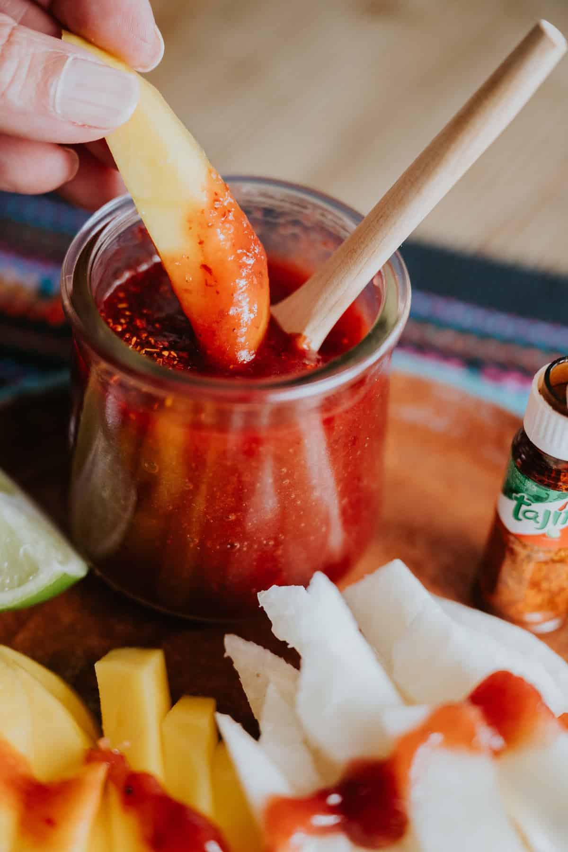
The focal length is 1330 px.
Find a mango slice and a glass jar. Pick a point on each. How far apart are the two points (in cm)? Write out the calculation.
Mango slice: at (193, 224), depth ≈ 27.0 cm
Glass jar: at (226, 439), depth ≈ 26.7 cm
Gap across the image ≈ 4.4 cm
Depth gap = 27.0 - 26.7 = 0.3 cm
Total distance = sqrt(gap across the image^2 + depth gap^2) = sqrt(4.4^2 + 0.3^2) = 4.4 cm
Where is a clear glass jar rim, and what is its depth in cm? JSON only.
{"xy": [209, 384], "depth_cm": 25.9}
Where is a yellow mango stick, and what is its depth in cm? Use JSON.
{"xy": [135, 704], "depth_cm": 27.3}
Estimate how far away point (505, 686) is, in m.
0.262
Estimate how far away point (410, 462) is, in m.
0.348
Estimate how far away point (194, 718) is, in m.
0.273
